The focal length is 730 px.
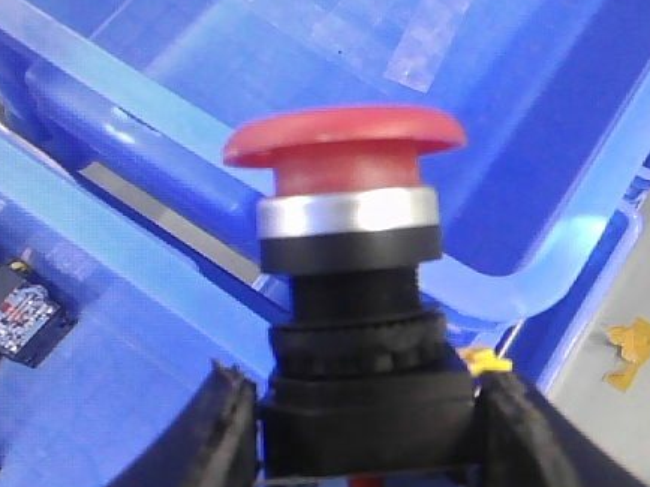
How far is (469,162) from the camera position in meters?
0.442

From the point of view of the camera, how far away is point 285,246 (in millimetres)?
108

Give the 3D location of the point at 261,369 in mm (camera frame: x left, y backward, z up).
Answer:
(19, -225, -38)

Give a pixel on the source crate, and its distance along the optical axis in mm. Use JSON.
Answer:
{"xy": [110, 424], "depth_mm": 378}

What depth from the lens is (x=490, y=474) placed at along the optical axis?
4.06 inches

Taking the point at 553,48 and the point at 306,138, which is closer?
the point at 306,138

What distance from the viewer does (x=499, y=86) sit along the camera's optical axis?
462 millimetres

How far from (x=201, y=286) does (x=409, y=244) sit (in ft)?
0.454

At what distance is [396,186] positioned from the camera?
10.8 centimetres

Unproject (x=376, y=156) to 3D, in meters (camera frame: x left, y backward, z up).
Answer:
(-0.008, -0.106, 0.013)

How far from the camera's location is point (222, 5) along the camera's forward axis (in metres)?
0.478

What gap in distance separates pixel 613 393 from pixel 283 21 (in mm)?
1075

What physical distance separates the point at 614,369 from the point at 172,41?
112.3cm

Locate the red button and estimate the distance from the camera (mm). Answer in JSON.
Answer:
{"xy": [345, 153], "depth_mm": 106}

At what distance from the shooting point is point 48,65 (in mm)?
274

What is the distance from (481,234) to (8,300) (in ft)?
0.836

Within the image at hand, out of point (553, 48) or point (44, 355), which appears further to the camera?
point (553, 48)

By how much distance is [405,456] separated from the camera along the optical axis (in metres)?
0.103

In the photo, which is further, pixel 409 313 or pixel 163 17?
pixel 163 17

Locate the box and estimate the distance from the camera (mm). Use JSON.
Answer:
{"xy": [512, 289], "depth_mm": 239}
